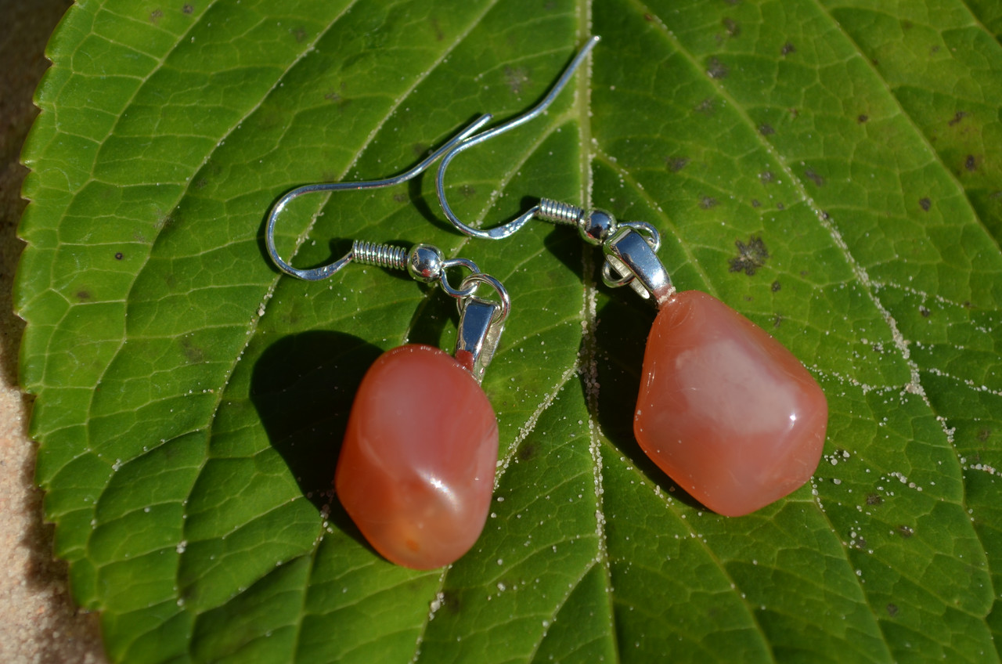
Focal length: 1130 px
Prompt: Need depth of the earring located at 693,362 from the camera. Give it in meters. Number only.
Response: 0.089

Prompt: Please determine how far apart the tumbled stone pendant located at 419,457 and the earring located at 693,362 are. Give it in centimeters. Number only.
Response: 2.3

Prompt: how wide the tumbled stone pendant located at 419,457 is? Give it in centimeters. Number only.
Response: 1.2

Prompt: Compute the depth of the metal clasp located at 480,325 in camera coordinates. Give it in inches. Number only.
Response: 3.6

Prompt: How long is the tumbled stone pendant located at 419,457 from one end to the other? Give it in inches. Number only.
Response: 0.7

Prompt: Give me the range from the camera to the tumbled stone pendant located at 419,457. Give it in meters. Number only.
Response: 0.083

